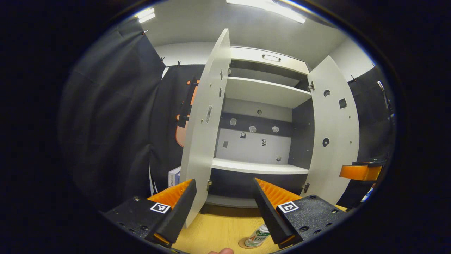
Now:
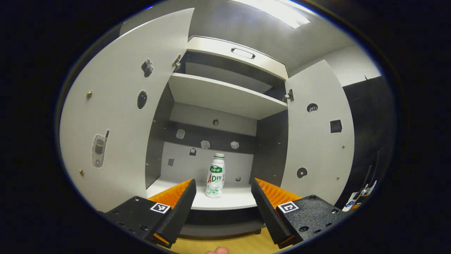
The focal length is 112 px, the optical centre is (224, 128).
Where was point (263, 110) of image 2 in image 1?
[294, 100]
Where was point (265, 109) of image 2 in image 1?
[296, 99]
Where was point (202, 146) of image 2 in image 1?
[250, 130]
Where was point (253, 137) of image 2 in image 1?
[289, 122]
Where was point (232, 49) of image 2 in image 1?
[263, 56]
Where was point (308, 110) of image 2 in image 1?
[324, 95]
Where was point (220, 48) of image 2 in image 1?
[254, 56]
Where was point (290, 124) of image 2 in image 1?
[314, 107]
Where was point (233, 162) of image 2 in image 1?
[275, 144]
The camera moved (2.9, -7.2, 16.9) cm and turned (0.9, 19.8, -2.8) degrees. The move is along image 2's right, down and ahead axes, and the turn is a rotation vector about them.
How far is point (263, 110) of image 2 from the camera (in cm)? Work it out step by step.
Same point in image 1: (294, 100)
Lens distortion: too large to triangulate
Depth ≈ 49.7 cm
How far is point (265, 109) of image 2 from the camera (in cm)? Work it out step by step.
Same point in image 1: (296, 99)
Lens distortion: too large to triangulate
Depth ≈ 48.9 cm
